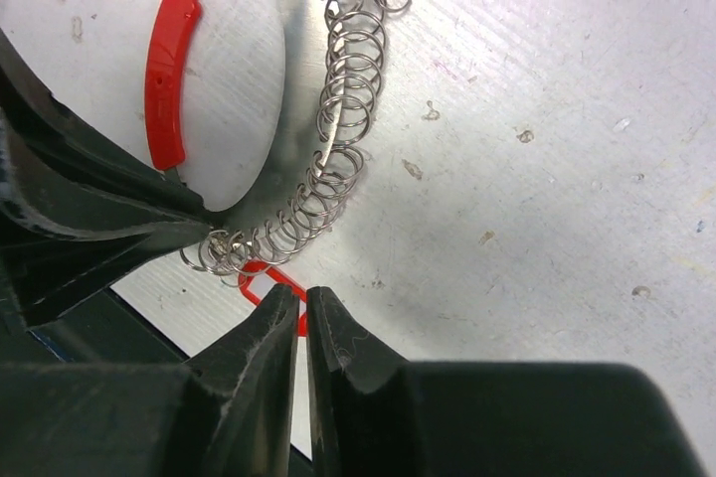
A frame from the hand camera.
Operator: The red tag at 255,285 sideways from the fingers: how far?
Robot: left by 2.4 cm
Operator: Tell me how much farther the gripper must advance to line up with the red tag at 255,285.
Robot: 4.0 cm
